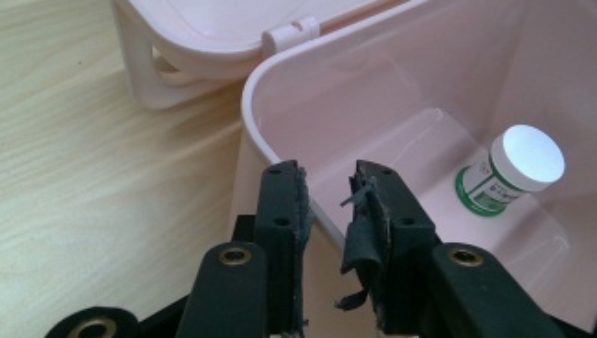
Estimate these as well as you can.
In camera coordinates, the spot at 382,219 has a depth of 0.082 metres.
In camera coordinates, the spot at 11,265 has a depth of 0.196 metres.
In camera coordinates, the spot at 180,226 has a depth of 0.226 metres.
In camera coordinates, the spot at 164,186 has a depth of 0.235 metres.
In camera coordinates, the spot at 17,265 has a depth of 0.196 metres.
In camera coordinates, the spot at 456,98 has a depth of 0.301 metres.
